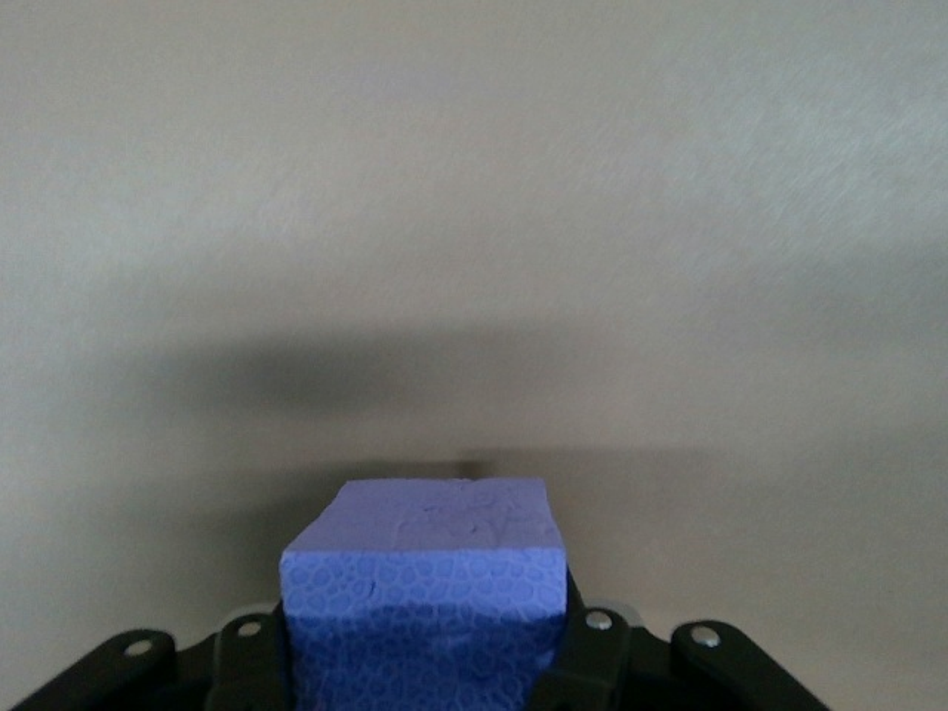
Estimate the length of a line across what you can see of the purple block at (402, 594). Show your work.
Real size ≈ 5.8 cm
Edge pixels: (283, 594), (565, 594)
Size in the image = 565 − 283 = 282 px
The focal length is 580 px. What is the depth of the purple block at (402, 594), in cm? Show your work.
Depth = focal length × real size / size in the image = 580 × 5.8 / 282 = 11.9 cm
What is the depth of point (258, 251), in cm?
21.4
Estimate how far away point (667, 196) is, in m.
0.19
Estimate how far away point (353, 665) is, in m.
0.12
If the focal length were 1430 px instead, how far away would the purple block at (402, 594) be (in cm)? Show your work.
Depth = focal length × real size / size in the image = 1430 × 5.8 / 282 = 29.4 cm
